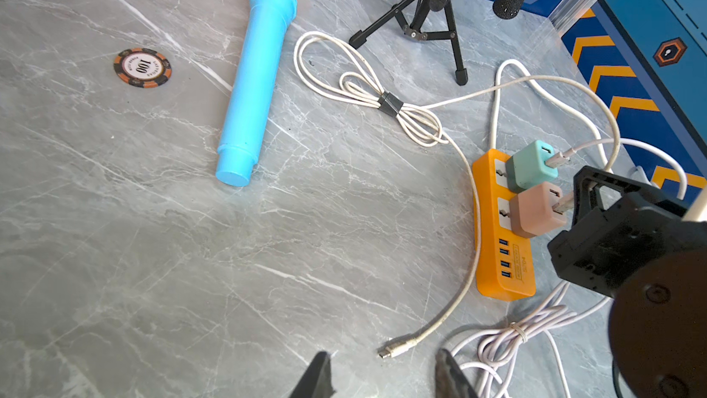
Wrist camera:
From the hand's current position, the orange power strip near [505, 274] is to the right.
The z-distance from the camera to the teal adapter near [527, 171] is thirty-one centimetres.
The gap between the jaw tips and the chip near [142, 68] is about thirty centimetres.
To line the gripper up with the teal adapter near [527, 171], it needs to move fifteen centimetres right.
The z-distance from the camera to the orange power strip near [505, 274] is twenty-eight centimetres.
